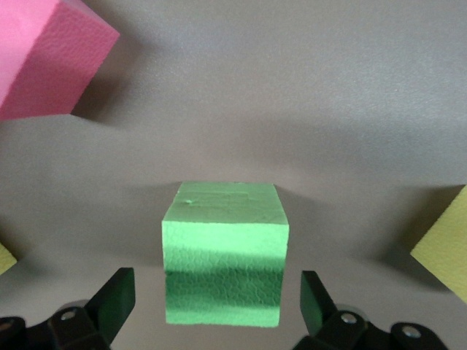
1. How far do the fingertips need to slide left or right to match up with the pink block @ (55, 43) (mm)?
Maybe 68 mm left.
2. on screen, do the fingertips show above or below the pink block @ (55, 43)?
In the photo, the fingertips are below the pink block @ (55, 43).
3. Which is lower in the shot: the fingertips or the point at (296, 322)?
The point at (296, 322) is lower in the shot.
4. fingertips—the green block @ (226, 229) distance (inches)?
1.9 in away.
